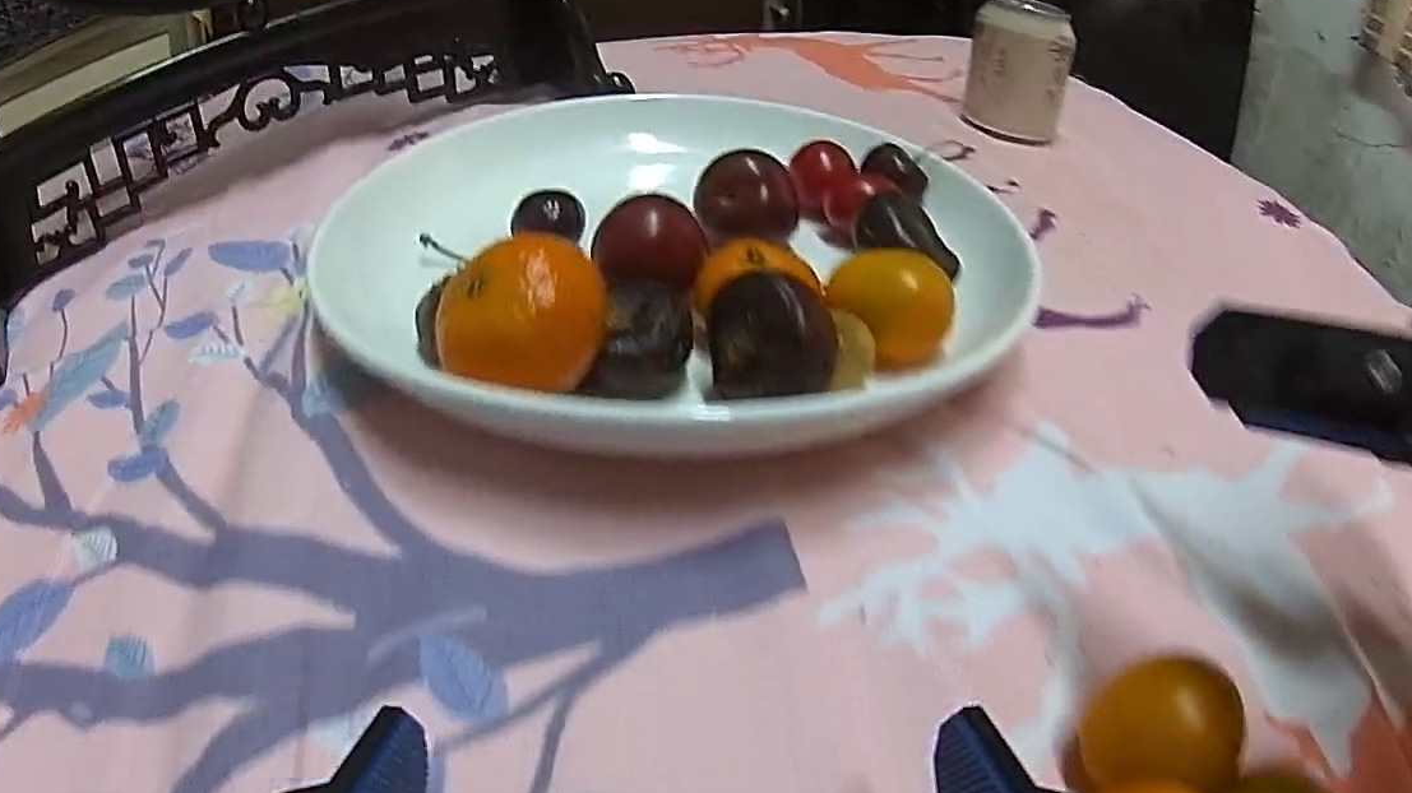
If a tool must reach the dark purple fruit located at <773, 338> from the side not facing the tangerine located at <524, 309>, is that right or left, from the camera's view?
Answer:
right
Sweeping a vertical line from the image's left edge toward its right, would it reach the dark purple fruit located at <773, 338> before the tangerine located at <524, 309>?
Answer:
no
Would rotating the camera to the left push the white oval plate located at <454, 188> further from the centre of view?
Answer:
no
